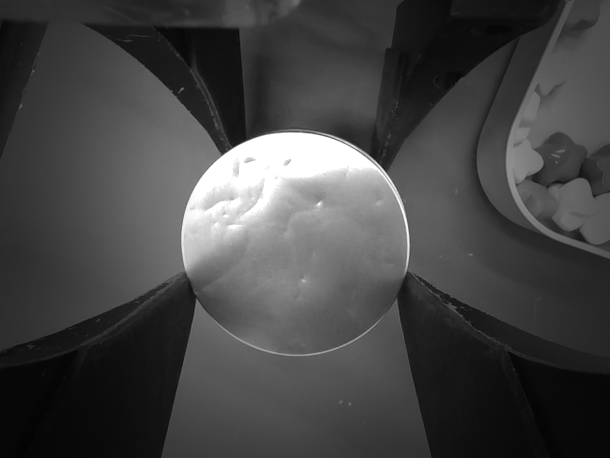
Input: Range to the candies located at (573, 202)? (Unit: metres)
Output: roughly 0.166 meters
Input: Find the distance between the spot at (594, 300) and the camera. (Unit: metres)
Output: roughly 0.192 meters
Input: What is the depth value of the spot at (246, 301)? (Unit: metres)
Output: roughly 0.137 meters
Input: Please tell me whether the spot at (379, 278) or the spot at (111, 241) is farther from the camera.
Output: the spot at (111, 241)
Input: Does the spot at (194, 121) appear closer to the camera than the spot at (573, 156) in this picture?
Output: no
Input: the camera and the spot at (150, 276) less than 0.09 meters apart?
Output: no
